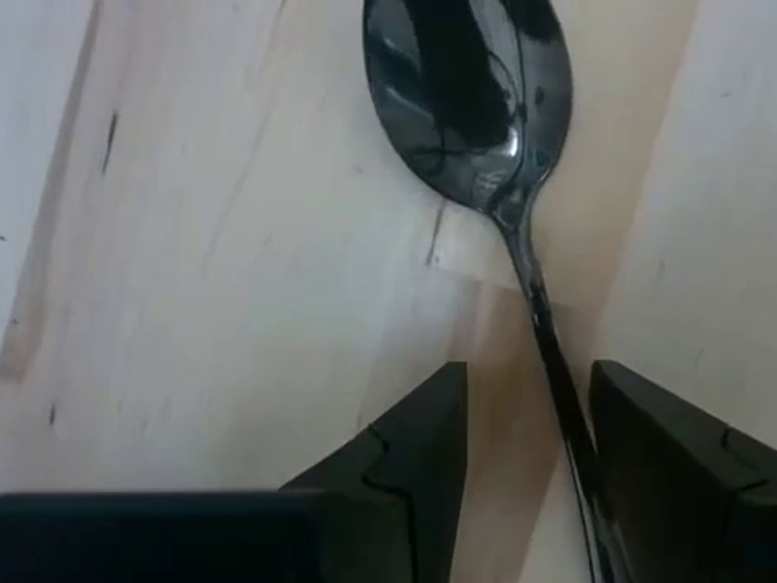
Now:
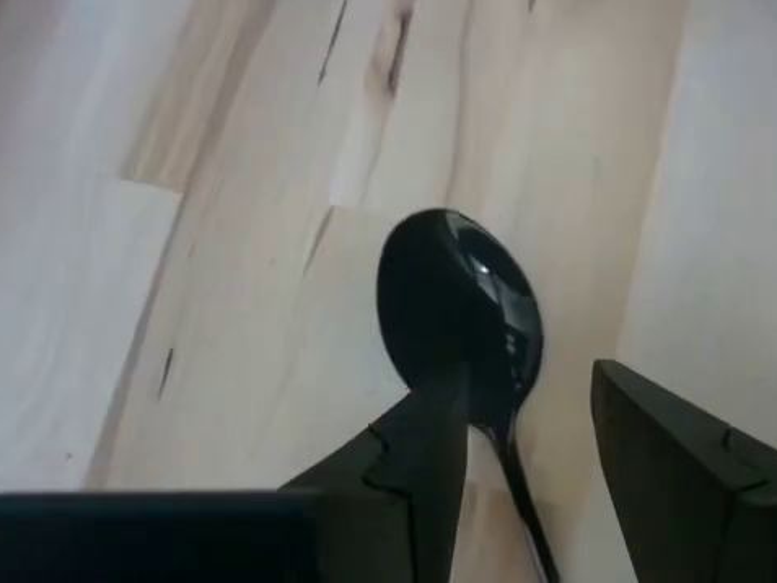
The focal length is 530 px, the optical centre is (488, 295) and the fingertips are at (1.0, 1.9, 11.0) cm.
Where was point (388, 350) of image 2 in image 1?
[381, 121]
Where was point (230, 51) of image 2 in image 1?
out of view
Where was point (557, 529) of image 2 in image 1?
[575, 341]
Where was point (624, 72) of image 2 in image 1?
out of view
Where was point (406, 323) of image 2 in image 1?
[400, 90]
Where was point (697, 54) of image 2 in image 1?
out of view
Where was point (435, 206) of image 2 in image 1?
out of view
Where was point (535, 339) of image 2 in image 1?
[561, 102]
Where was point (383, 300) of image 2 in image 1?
[372, 56]
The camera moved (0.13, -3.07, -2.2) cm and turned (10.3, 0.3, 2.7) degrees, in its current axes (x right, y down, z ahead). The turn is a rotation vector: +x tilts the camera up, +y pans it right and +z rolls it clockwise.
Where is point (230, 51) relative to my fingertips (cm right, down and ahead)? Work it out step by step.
Same point in image 1: out of view, so can't triangulate
Estimated depth ≈ 16.0 cm
Right of the camera ≈ -7.9 cm
Down from the camera ≈ -7.5 cm
Offset = (right, down, depth) − fingertips = (-7.9, -7.5, 16.0) − (1.0, 1.9, 11.0) = (-8.9, -9.4, 5.0) cm
If I closed now, would that point be between the fingertips? no
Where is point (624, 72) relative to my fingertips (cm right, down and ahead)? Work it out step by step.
Same point in image 1: out of view, so can't triangulate
Estimated depth ≈ 14.8 cm
Right of the camera = (x − centre x) × depth / focal length = (624 − 488) × 14.8 / 530 = 3.8 cm
Down from the camera = (y − centre y) × depth / focal length = (72 − 295) × 14.8 / 530 = -6.2 cm
Offset = (right, down, depth) − fingertips = (3.8, -6.2, 14.8) − (1.0, 1.9, 11.0) = (2.8, -8.1, 3.8) cm
If I closed now, would that point be between the fingertips? no
